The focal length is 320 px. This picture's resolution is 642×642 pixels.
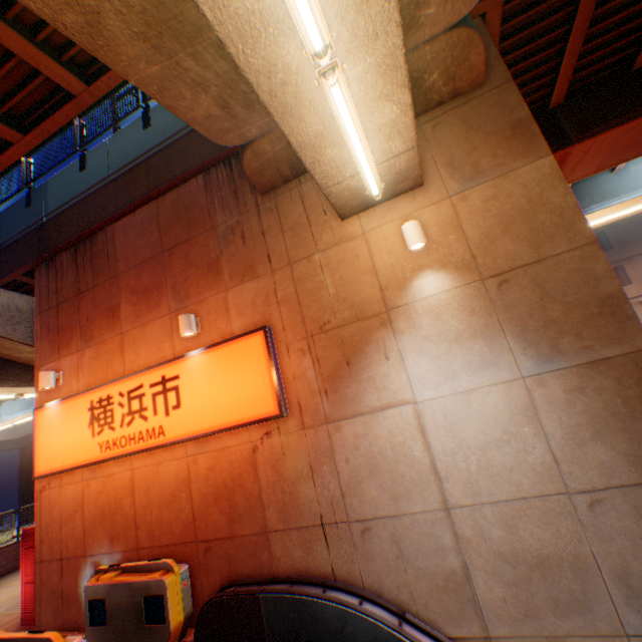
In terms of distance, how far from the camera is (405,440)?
4.89 meters

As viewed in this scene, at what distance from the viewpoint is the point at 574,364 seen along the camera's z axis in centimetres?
428

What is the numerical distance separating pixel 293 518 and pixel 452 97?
24.9 feet

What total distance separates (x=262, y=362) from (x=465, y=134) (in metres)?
5.20

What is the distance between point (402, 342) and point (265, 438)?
297 cm

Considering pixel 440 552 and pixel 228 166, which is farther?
pixel 228 166

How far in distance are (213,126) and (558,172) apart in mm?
5255

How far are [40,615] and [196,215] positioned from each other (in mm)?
9420

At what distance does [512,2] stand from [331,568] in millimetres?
10493

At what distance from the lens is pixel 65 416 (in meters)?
7.49

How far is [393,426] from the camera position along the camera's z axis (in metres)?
4.98

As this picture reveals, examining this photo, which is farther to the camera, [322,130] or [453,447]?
[453,447]

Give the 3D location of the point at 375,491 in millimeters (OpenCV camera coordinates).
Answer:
(839, 2609, 4926)

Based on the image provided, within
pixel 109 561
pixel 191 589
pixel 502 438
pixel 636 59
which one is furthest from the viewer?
pixel 636 59

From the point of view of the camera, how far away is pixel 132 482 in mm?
6684

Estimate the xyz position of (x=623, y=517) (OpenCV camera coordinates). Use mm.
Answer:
(3634, 2357, 3857)

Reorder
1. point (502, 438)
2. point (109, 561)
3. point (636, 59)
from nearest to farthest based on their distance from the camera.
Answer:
point (502, 438)
point (109, 561)
point (636, 59)

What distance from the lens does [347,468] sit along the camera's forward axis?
5.13 m

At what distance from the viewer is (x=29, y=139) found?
6.11 m

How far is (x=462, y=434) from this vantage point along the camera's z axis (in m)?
4.62

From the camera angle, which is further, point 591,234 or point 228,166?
point 228,166

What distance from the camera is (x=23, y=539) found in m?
7.84

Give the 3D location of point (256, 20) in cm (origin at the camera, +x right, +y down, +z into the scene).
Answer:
(-54, -251, 268)
